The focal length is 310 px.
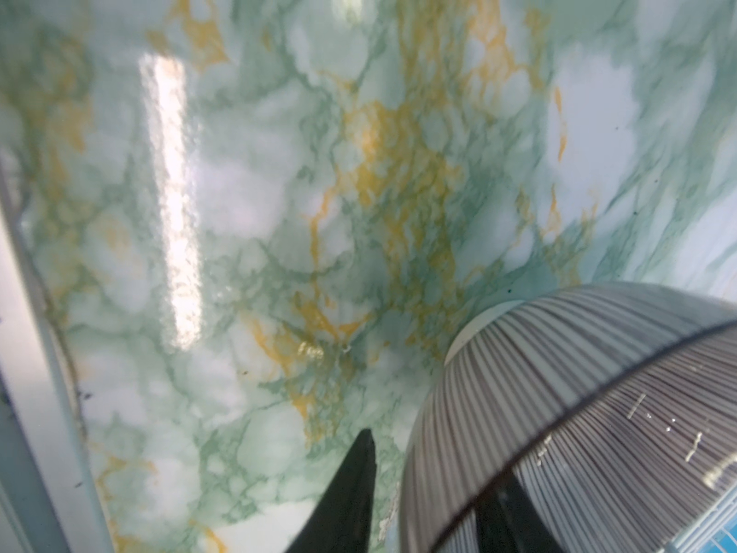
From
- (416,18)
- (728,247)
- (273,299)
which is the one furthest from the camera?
(728,247)

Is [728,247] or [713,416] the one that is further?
[728,247]

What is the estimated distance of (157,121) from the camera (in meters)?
0.07

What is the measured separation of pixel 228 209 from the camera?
0.262 feet

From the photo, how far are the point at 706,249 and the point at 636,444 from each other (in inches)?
3.53

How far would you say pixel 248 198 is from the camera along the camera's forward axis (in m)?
0.08

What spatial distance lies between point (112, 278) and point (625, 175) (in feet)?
0.49

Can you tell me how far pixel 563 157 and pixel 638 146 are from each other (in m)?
0.03

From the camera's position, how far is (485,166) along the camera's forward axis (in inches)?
3.27

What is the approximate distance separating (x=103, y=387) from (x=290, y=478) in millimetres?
69

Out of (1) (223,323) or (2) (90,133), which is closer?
(2) (90,133)

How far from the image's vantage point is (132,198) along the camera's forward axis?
3.01 inches

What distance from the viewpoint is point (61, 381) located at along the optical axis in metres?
0.09

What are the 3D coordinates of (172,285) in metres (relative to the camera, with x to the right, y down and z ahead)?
(-0.047, 0.002, 0.087)

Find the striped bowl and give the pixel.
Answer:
(602, 383)

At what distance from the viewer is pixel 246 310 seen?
3.66 inches

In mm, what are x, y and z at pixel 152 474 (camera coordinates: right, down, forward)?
(-68, 60, 115)

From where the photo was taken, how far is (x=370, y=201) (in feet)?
0.27
